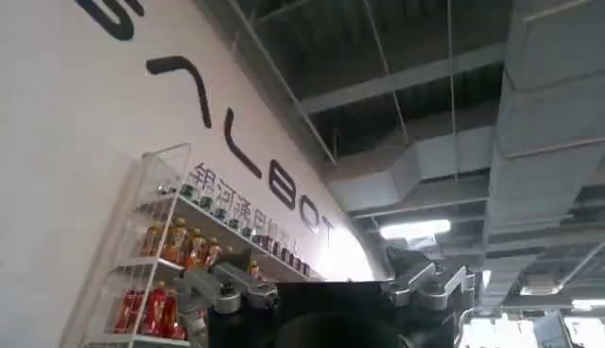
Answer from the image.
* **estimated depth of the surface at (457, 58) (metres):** 2.02
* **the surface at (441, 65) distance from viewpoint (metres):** 2.08
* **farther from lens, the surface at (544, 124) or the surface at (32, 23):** surface at (544, 124)
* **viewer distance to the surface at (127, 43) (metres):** 1.29
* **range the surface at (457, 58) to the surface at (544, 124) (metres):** 0.73
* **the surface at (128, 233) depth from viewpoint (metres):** 1.07
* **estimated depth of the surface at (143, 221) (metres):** 1.11
